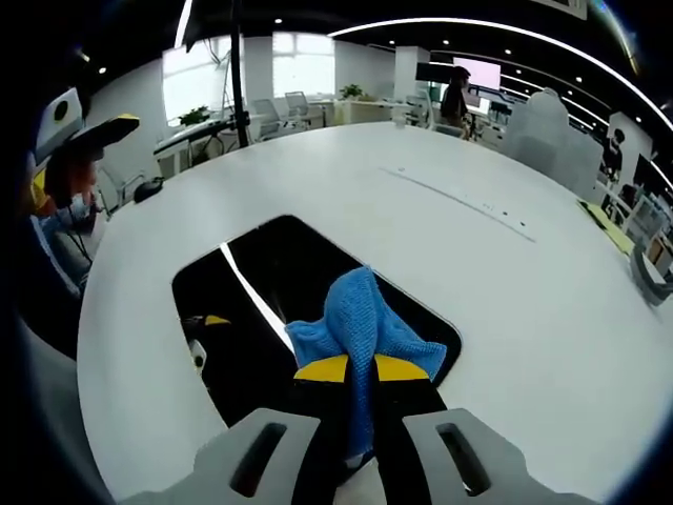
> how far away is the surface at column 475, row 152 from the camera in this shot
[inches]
About 23.1 in.
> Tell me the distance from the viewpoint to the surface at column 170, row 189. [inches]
About 14.9 in.
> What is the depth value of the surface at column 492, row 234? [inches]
About 9.4 in.
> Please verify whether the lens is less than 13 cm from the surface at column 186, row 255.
No.
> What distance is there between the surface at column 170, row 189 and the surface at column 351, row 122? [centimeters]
About 352.1 cm.
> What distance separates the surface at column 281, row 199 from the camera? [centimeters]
About 29.6 cm.
